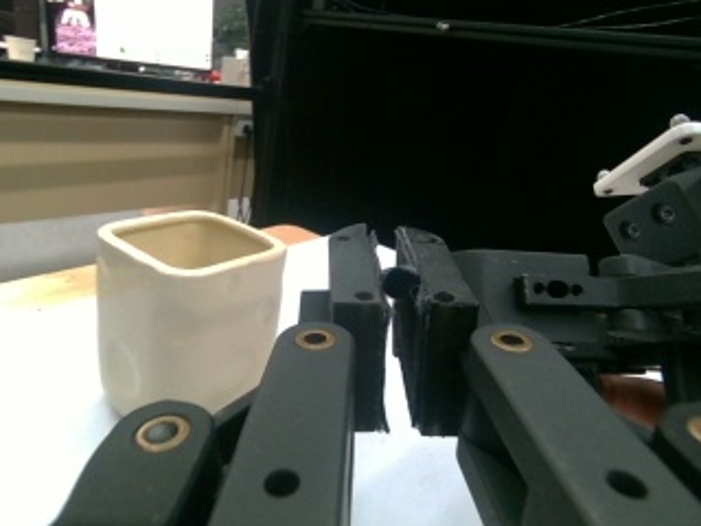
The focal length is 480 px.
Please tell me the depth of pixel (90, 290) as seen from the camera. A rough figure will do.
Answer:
0.4m.
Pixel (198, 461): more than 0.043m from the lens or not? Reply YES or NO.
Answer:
YES.
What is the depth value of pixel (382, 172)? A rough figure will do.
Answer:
1.4m.
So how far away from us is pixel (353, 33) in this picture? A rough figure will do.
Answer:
1.4m.
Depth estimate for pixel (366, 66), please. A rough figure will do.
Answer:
1.4m.
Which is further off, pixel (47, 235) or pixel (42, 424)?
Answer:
Pixel (47, 235).
